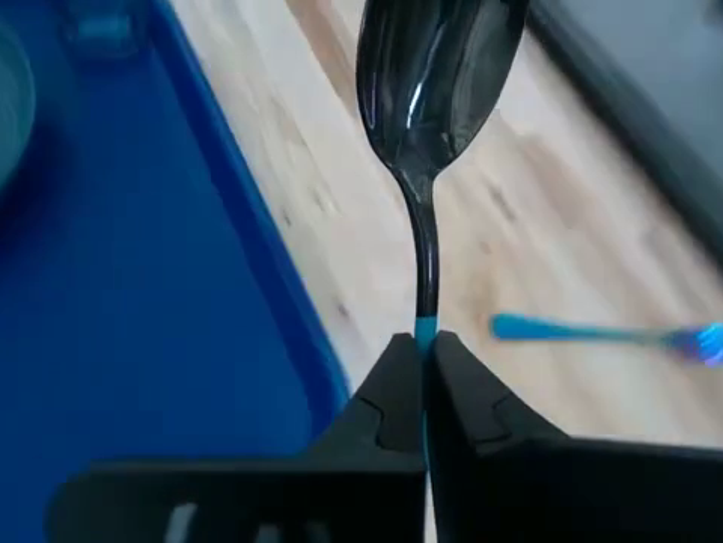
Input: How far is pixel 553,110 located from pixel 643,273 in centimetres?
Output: Pixel 643,273 lies at a distance from pixel 553,110 of about 17.1 cm.
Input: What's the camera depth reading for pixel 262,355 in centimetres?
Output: The picture puts pixel 262,355 at a depth of 29.3 cm.
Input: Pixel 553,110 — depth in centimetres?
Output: The range from the camera to pixel 553,110 is 44.9 cm.
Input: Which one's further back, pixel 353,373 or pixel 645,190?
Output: Given pixel 353,373 and pixel 645,190, the farther one from the lens is pixel 645,190.
